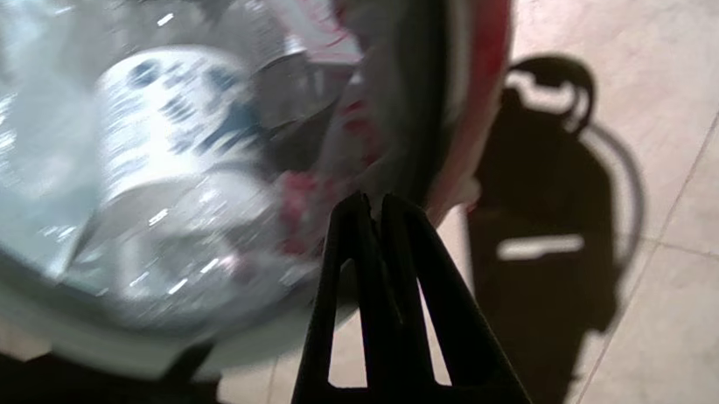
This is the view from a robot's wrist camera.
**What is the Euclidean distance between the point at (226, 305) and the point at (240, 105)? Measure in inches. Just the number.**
3.0

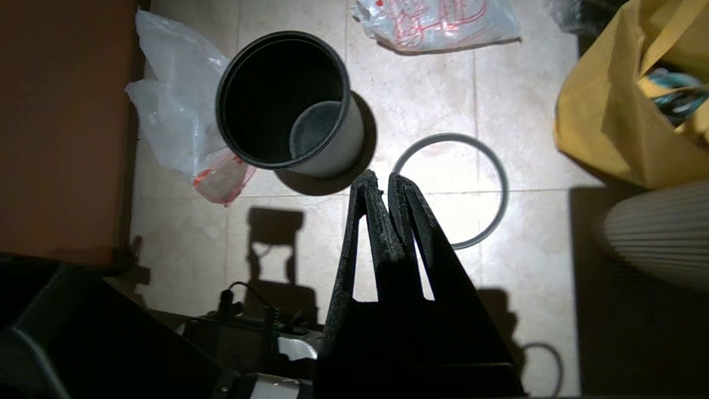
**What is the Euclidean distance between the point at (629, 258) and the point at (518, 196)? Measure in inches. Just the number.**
9.0

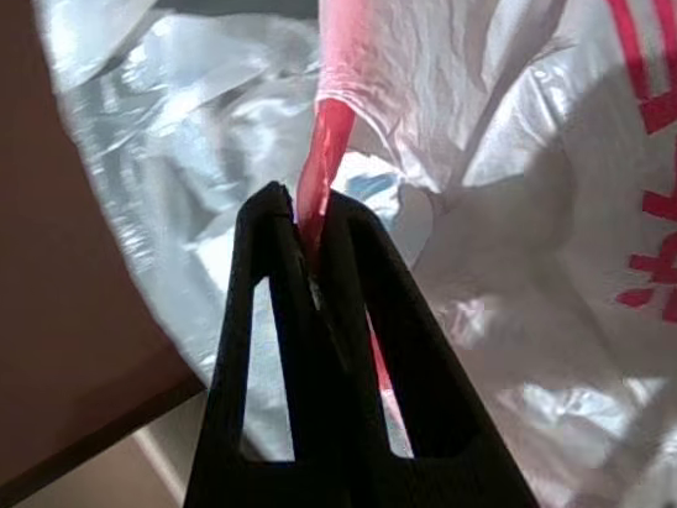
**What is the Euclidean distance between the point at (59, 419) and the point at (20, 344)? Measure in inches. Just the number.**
3.6

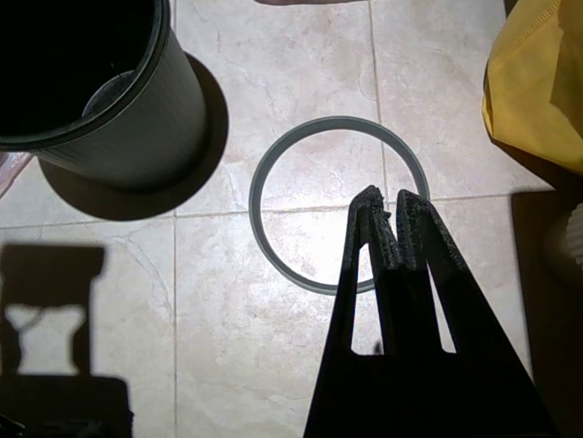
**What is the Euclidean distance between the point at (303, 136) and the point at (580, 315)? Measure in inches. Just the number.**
18.5

